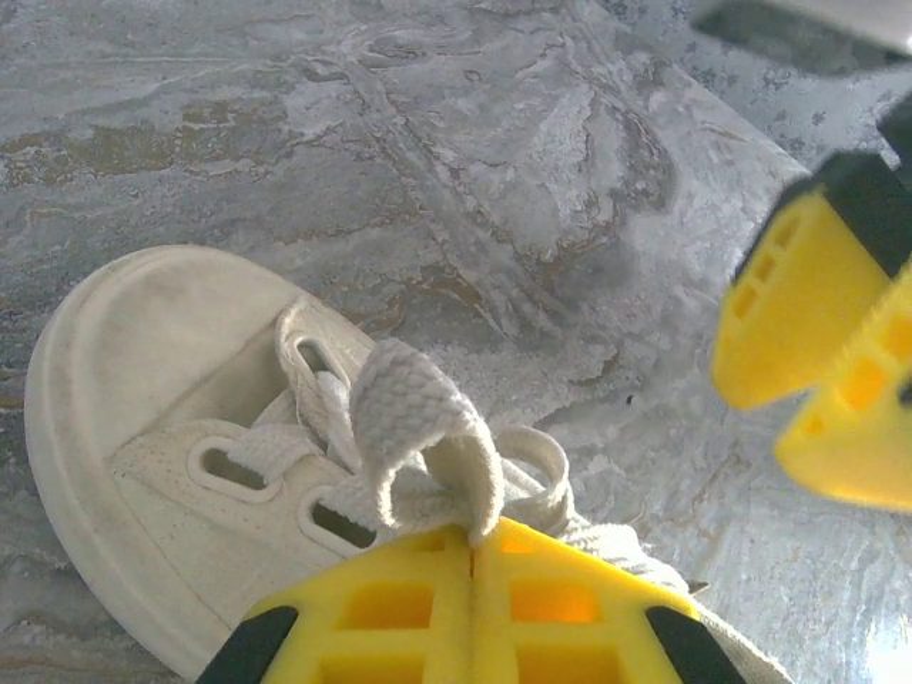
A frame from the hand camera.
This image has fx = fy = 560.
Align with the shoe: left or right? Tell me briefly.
Left for the shoe.
